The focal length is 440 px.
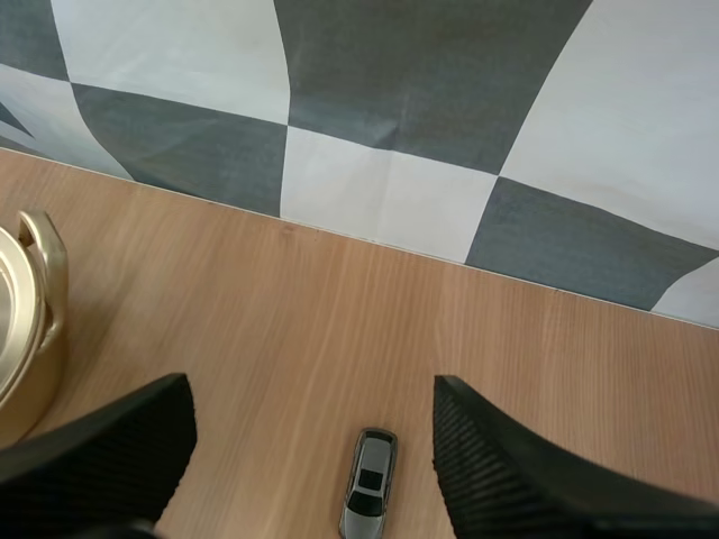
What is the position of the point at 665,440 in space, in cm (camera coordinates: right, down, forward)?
(21.3, 11.7, 30.3)

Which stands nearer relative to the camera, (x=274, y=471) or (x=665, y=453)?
(x=274, y=471)

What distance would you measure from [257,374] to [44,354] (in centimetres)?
12.5

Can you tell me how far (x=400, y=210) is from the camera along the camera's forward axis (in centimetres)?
33.8

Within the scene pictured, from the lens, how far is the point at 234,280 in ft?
1.09

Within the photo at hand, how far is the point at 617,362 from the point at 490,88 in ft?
0.74

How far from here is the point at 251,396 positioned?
295 mm

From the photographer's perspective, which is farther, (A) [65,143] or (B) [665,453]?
(A) [65,143]

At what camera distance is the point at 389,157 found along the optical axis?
0.31 meters

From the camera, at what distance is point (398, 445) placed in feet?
0.95

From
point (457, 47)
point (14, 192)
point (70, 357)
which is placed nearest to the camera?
point (457, 47)

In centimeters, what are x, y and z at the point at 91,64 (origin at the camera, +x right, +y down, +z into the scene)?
(-18.8, -14.6, 30.0)

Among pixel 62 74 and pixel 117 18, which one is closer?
pixel 117 18

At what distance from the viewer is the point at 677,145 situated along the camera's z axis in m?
0.24

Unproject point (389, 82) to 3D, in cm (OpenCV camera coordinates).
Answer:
(1.6, -11.6, 26.2)

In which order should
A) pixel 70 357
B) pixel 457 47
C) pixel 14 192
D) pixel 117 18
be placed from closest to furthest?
pixel 457 47 < pixel 117 18 < pixel 70 357 < pixel 14 192

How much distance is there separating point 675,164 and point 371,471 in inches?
9.93

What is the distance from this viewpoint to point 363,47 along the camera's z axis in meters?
0.24

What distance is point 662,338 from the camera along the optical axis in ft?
1.11

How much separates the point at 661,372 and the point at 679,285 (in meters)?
0.07

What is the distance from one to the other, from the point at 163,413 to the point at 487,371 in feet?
0.85

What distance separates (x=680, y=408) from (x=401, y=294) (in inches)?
8.62

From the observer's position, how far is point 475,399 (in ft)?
0.32
